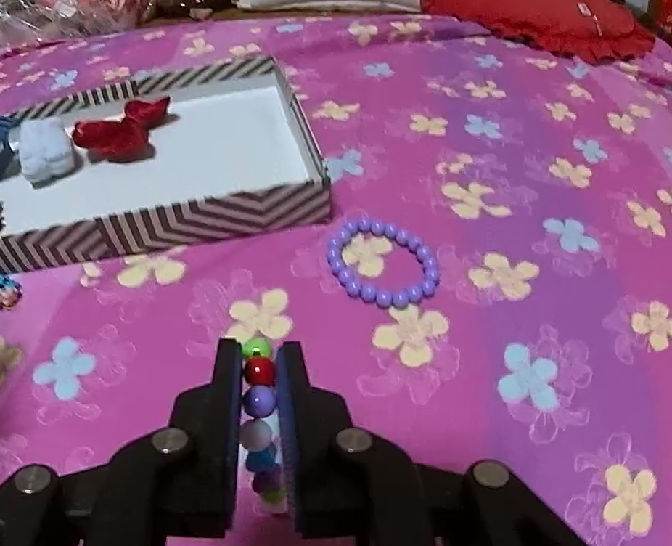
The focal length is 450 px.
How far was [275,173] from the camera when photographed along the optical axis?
0.328 m

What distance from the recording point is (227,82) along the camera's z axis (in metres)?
0.414

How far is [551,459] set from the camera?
18.4cm

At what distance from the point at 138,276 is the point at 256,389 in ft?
0.586

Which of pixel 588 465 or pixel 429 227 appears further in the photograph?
pixel 429 227

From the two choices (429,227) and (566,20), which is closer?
(429,227)

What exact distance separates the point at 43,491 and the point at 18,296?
249 millimetres

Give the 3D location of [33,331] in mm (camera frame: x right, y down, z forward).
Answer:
(-183, 40, 226)

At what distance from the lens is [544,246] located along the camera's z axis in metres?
0.277

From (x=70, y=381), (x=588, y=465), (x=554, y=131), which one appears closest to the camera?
(x=588, y=465)

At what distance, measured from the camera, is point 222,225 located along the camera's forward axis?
0.269 meters

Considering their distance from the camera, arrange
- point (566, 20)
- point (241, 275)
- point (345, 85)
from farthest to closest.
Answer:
point (566, 20) > point (345, 85) > point (241, 275)

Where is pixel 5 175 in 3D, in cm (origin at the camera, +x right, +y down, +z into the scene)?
(-31.9, -9.2, 33.7)

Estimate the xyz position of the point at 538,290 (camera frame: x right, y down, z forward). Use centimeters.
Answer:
(12.5, 1.2, 25.4)

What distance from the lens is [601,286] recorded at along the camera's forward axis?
254 mm

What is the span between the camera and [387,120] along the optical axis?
0.385 meters

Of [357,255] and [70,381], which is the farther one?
[357,255]

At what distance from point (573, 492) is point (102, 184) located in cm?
38.5

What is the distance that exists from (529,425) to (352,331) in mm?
107

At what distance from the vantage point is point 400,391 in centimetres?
21.2

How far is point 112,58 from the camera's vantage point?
549 millimetres

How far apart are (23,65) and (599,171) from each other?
89.0cm

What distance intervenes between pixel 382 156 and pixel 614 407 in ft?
0.816
